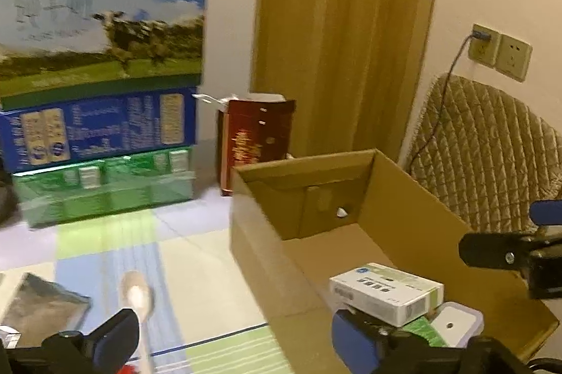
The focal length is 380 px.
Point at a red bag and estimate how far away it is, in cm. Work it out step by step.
Position in the image: (254, 140)
Endpoints: (218, 145), (291, 130)
Size in pixels = √((291 − 218)² + (145 − 130)²) = 75 px
Actual size ≈ 10.9 cm
Distance = focal length × actual size / size in pixels = 380 × 10.9 / 75 = 55.2 cm
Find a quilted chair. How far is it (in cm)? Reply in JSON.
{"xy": [490, 140], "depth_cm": 66.5}
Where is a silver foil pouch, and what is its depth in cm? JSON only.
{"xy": [44, 311], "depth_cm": 34.2}
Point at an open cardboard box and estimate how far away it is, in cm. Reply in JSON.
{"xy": [258, 226], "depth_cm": 37.3}
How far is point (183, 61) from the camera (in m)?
0.440
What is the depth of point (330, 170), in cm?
46.4
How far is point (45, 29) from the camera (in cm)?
35.4
